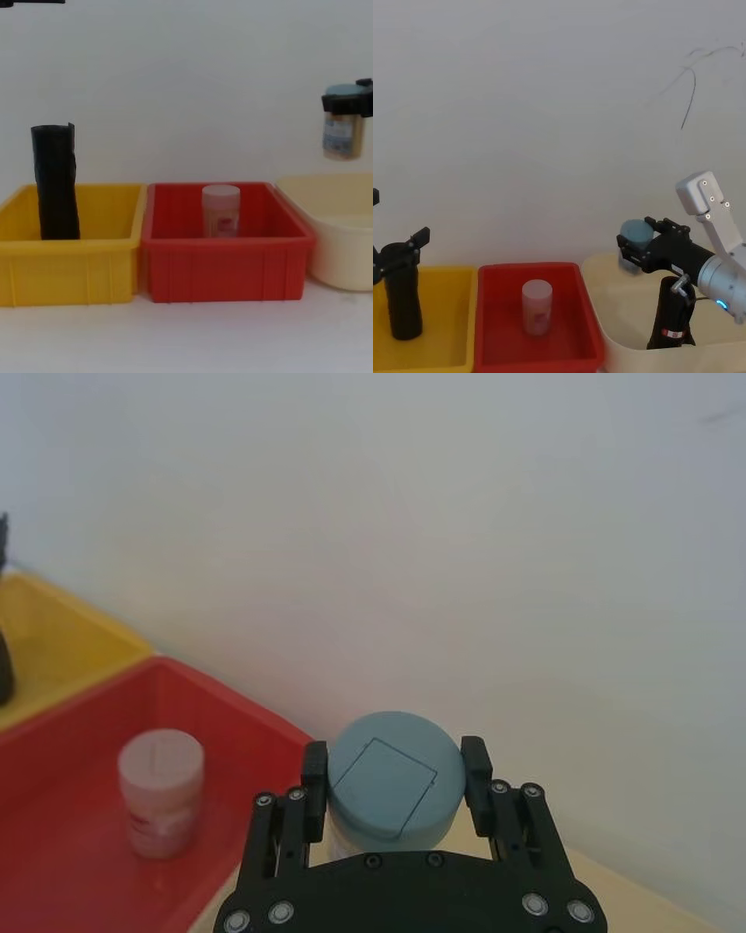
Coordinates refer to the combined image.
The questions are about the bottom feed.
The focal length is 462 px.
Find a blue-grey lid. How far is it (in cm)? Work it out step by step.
Location: (391, 776)
Edge pixels: (329, 786), (465, 776)
Size in pixels = √((465 - 329)² + (786 - 776)²) = 136 px
Actual size ≈ 4.6 cm
Distance from the camera = focal length × actual size / size in pixels = 462 × 4.6 / 136 = 15.6 cm
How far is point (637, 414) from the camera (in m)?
0.25
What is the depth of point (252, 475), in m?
0.37
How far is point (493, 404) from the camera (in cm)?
28.1
